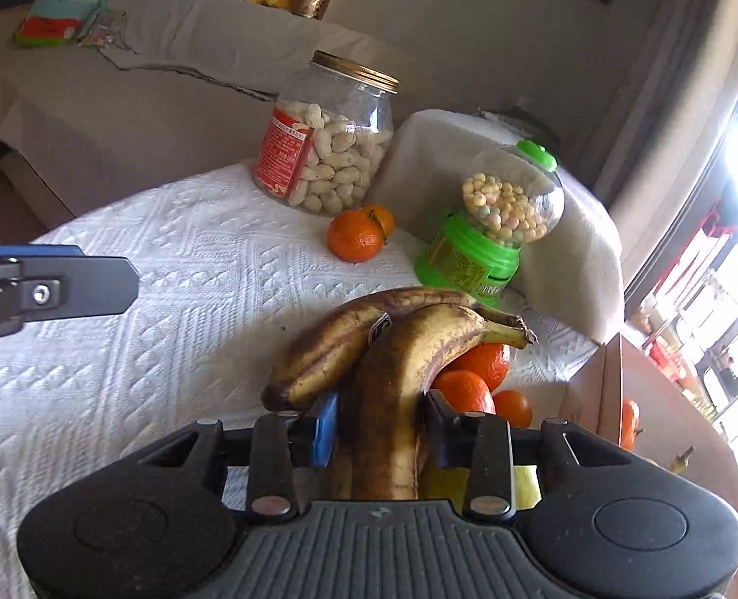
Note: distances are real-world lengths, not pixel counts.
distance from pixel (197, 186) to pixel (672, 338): 112.3 inches.
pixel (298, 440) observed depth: 3.6 inches.
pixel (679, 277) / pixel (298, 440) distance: 132.0 inches.
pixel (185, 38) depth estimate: 36.9 inches.
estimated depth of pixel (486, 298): 11.9 inches.
